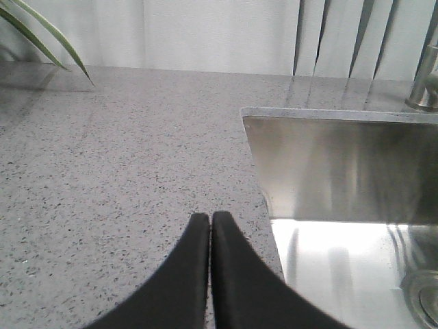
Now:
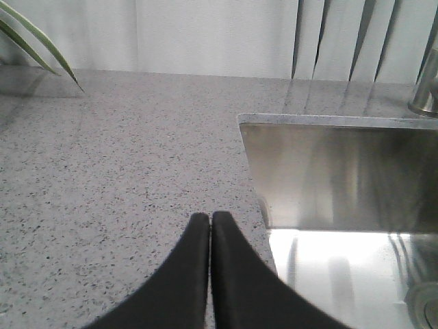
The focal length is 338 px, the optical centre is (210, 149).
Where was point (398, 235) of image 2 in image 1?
[396, 226]
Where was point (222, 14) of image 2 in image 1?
[227, 13]
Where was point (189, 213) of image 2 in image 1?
[196, 195]
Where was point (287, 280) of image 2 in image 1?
[287, 270]
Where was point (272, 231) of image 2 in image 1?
[273, 221]
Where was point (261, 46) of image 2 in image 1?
[264, 44]
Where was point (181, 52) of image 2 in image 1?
[186, 49]
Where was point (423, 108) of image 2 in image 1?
[419, 103]
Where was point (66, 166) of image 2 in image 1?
[81, 153]
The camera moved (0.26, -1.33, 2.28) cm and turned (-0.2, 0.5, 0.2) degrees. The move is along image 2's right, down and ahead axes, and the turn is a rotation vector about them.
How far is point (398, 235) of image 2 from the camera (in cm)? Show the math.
Same point in image 1: (396, 226)
Lens distortion: small
Without the rotation = (396, 226) rotated by (0.2, -0.5, -0.2) degrees = (392, 224)
Disparity in y = 224 - 235 = -11 px
Pixels from centre = 224 - 149 = 75 px
Depth = (focal length × move down - pixels from centre × move ahead) / disparity = (338 × (-1.33) - 75 × 2.28) / (-11) = (-449.54 - 171) / (-11) = -620.54 / (-11) = 56.4 cm
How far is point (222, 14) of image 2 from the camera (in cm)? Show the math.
Same point in image 1: (227, 13)
Lens distortion: small
Without the rotation = (227, 13) rotated by (0.2, -0.5, -0.2) degrees = (224, 12)
Disparity in x = 224 - 222 = 2 px, too small to triangulate
Depth ≈ 58.3 cm
